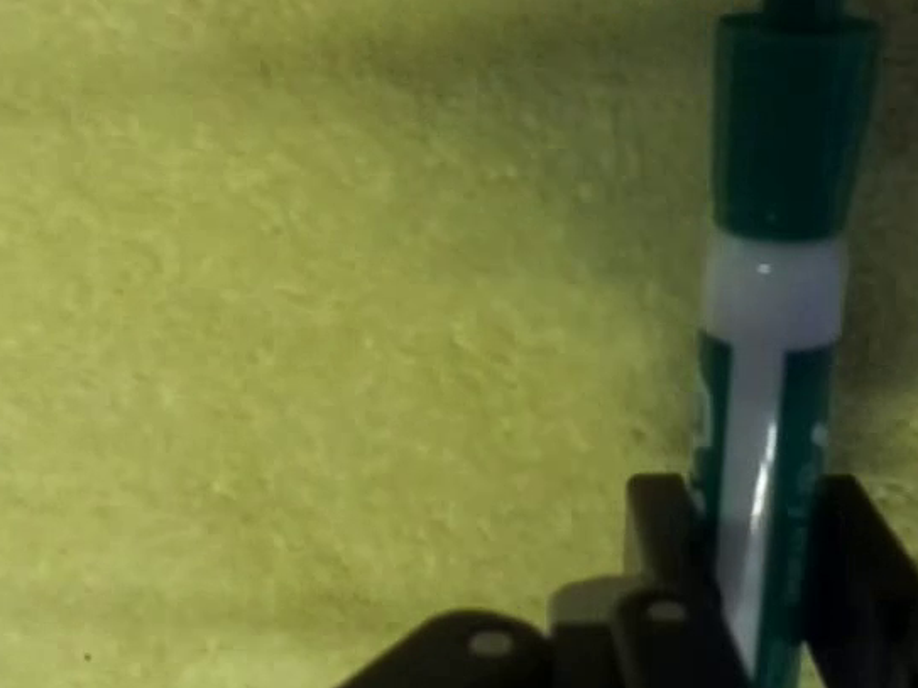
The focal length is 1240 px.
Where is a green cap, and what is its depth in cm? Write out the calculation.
Location: (792, 51)
Endpoints: (714, 104), (867, 109)
Apparent span = sqrt((867 - 714)**2 + (109 - 104)**2) = 153 px
True span ~ 1.7 cm
Depth = focal length * true span / apparent span = 1240 * 1.7 / 153 = 13.8 cm
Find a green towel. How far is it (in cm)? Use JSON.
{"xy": [174, 71], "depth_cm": 18.3}
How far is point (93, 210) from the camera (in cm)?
19.7
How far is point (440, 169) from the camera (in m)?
0.182
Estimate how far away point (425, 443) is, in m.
0.204
